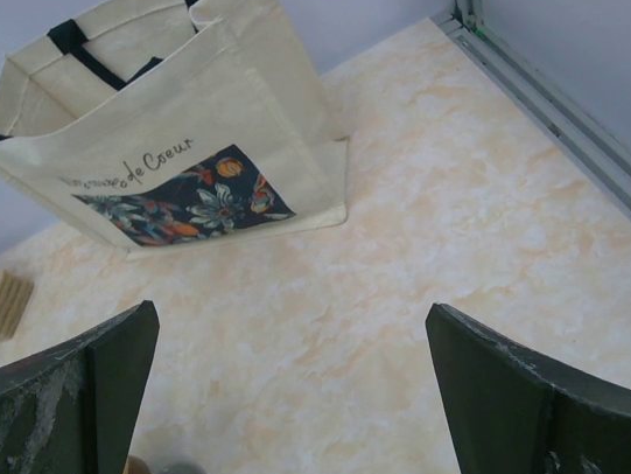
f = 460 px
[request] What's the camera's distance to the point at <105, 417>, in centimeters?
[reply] 10.6 cm.
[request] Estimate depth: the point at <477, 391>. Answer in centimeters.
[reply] 10.9 cm.
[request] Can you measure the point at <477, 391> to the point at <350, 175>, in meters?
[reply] 0.475 m.
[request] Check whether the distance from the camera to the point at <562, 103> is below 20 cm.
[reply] No.
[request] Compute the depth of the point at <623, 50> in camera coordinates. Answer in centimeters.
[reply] 42.3 cm.
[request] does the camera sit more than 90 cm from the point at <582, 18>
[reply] No.
